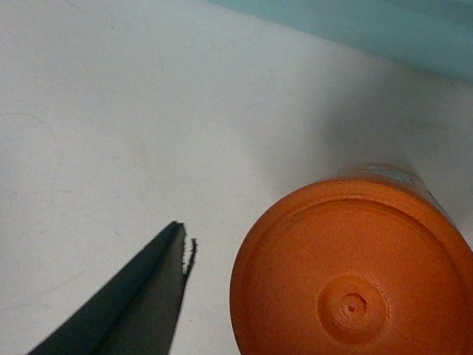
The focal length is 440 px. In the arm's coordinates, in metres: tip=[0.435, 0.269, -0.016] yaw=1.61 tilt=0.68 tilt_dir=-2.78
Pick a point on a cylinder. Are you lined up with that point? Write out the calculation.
Cylinder: at (358, 298)
Where the gripper would land if it went straight down: (322, 225)
Error right in the image ≈ 0.010 m
Error up in the image ≈ -0.010 m
Image right, in the arm's axes = (cos(yaw), sin(yaw)) = (cos(1.61), sin(1.61)) = (-0.039, 0.999)
Image up, in the arm's axes = (-sin(yaw), cos(yaw)) = (-0.999, -0.039)
Move = error right * image right + error up * image up = 0.010 * (-0.039, 0.999) + (-0.010) * (-0.999, -0.039) = (0.010, 0.010) m
New position = tip + move = (0.435, 0.269) + (0.010, 0.010) = (0.445, 0.279) m
Length of the move = sqrt(0.010^2 + 0.010^2) = 0.014 m
Lined up (within 0.02 m)? 0.014 < 0.02, so yes
